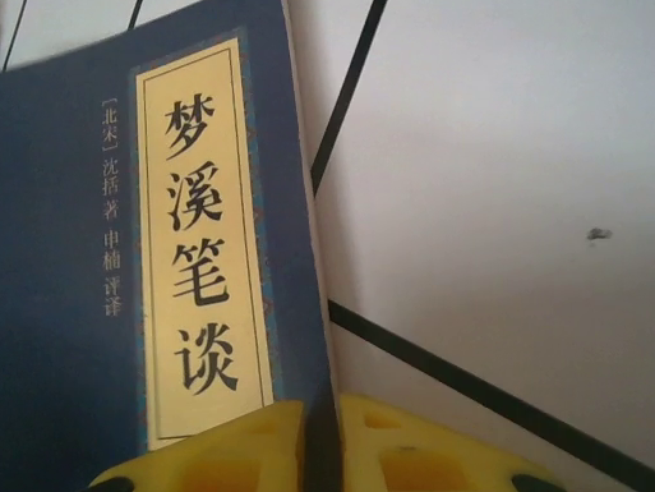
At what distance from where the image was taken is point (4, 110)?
0.14 m

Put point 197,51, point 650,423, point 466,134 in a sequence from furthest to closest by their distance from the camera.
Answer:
point 197,51
point 466,134
point 650,423

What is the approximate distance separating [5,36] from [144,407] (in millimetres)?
216

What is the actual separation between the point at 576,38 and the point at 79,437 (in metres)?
0.13

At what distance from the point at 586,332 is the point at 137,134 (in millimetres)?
104

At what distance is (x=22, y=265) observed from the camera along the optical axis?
12.6cm

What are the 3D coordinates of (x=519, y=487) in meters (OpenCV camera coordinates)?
(0.023, 0.029, 0.062)

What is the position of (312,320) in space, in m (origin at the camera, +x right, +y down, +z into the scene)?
(-0.003, 0.014, 0.098)

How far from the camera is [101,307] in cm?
11.5

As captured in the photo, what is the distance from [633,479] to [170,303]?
0.09m

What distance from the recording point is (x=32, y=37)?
213 millimetres

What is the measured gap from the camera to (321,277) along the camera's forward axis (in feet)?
0.34

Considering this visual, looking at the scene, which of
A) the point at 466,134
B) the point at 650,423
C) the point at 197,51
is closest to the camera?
the point at 650,423

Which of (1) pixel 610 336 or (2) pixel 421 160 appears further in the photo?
(2) pixel 421 160

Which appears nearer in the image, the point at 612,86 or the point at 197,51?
the point at 612,86

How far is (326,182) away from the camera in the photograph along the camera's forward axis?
11.1cm

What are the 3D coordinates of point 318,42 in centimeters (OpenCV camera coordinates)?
(-0.2, -4.8, 11.8)

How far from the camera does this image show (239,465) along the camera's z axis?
0.231ft

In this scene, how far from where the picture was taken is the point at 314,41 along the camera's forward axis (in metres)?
0.12

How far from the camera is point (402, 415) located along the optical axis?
81 mm

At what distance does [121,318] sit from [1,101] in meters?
0.09

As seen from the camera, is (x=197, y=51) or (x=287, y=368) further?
(x=197, y=51)
